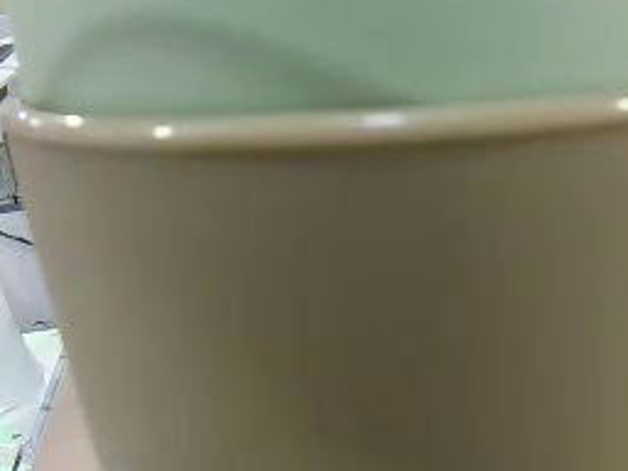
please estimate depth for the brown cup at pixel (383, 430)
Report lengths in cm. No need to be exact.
7 cm
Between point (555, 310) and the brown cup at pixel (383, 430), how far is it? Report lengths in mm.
17 mm
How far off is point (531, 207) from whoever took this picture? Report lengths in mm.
61 mm
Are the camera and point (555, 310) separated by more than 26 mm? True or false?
true
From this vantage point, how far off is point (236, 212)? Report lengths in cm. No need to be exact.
6 cm
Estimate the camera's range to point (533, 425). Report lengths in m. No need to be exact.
0.07 m
